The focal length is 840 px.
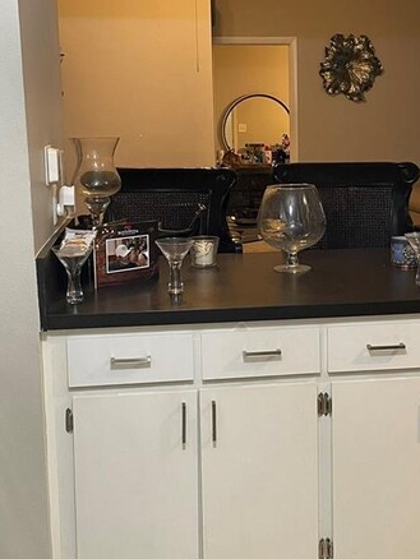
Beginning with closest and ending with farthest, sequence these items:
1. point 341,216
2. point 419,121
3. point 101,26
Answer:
point 341,216
point 101,26
point 419,121

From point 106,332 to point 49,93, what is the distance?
30.3 inches

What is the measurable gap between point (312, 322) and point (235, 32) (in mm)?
5043

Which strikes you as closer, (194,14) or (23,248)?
(23,248)

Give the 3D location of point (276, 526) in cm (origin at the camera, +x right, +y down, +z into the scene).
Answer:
(19, 69, 235)

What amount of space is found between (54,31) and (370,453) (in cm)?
165

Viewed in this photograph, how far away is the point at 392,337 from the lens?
2.29 m

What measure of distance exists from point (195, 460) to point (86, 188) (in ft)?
3.16

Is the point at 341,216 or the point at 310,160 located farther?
the point at 310,160

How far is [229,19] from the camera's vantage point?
6.80 metres

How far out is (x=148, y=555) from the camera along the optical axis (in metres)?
2.34

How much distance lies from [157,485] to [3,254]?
0.74 meters

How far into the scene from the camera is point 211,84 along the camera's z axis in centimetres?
528

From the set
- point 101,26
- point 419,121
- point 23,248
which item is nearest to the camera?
point 23,248

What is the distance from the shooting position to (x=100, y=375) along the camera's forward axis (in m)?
2.26

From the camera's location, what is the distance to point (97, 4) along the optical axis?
5.15 m

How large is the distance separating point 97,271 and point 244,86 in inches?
268

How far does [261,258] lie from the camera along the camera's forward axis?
9.72 feet

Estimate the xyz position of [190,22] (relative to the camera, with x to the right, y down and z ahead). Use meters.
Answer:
(-0.12, -1.61, 5.21)

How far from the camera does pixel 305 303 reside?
2262 mm

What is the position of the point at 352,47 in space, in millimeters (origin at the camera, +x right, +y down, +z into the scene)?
(1208, -1963, 6943)

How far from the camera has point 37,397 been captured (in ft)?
7.27

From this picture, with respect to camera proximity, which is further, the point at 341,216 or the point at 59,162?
the point at 341,216
